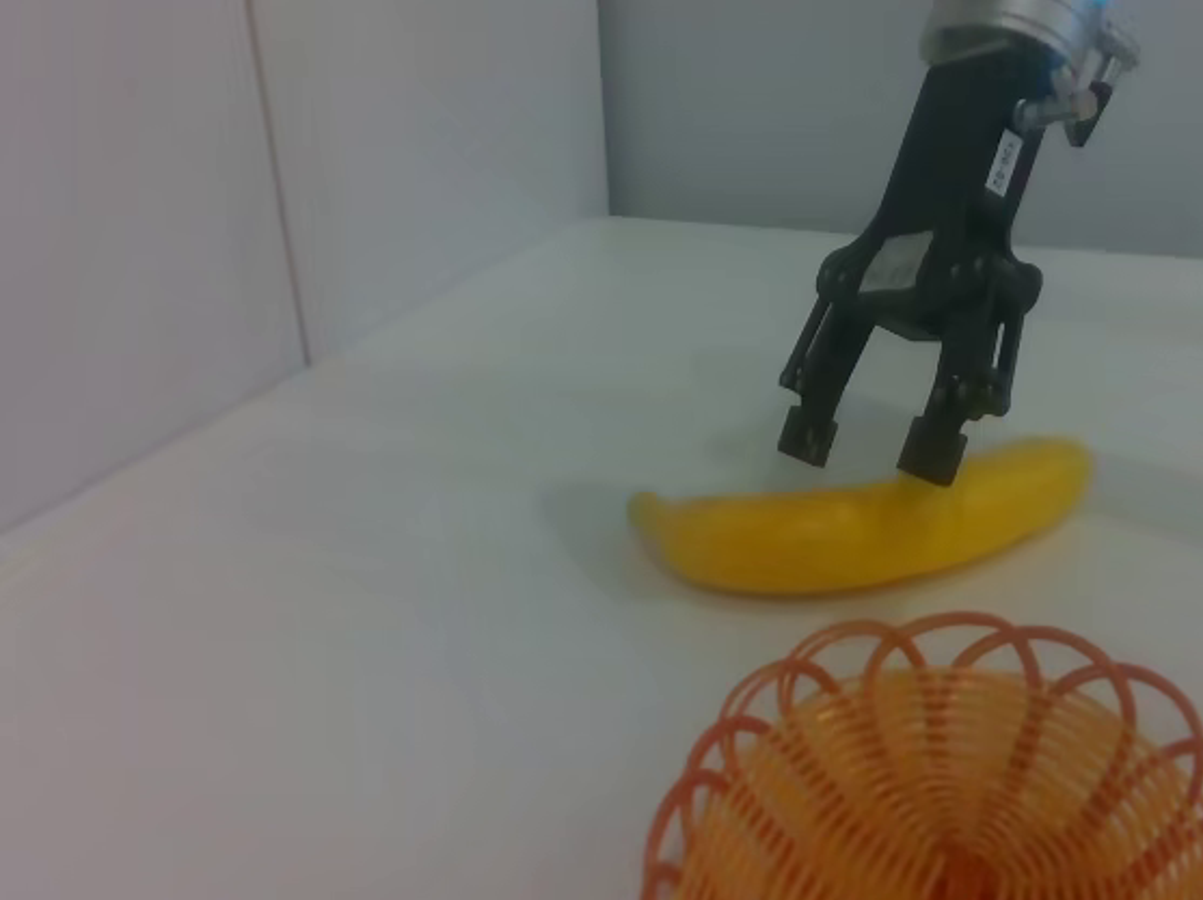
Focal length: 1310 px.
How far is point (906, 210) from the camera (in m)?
0.46
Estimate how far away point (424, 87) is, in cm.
76.3
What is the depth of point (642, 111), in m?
0.97
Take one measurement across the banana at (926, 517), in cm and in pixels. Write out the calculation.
Real span ≈ 17.1 cm
Edge pixels: (660, 555), (1082, 495)
Span in the image = √((1082 - 660)² + (555 - 495)²) = 426 px
